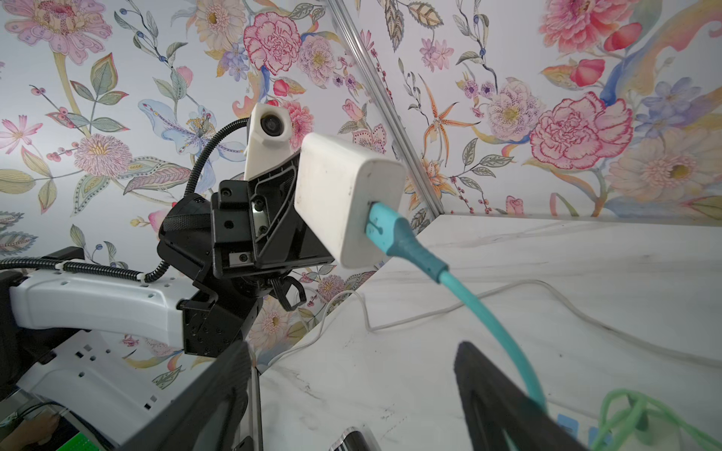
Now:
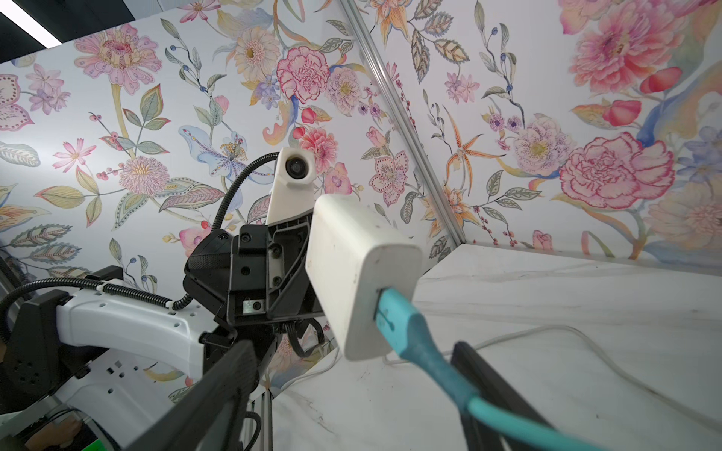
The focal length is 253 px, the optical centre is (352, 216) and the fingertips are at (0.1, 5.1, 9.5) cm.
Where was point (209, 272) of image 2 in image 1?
[187, 234]
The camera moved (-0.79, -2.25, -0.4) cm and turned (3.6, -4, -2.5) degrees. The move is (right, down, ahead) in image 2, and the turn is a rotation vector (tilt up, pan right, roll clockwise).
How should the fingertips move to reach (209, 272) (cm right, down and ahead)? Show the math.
In image 1: (187, 234)
Lens distortion: small, but non-square pixels can throw off triangulation
Depth by eye ≈ 23.4 cm
Right of the camera ≈ -13.3 cm
Down from the camera ≈ 4.9 cm
Offset = (right, down, depth) − fingertips = (-13.3, 4.9, 23.4) − (0.1, 5.1, 9.5) = (-13.4, -0.2, 13.9) cm
Between the fingers? no
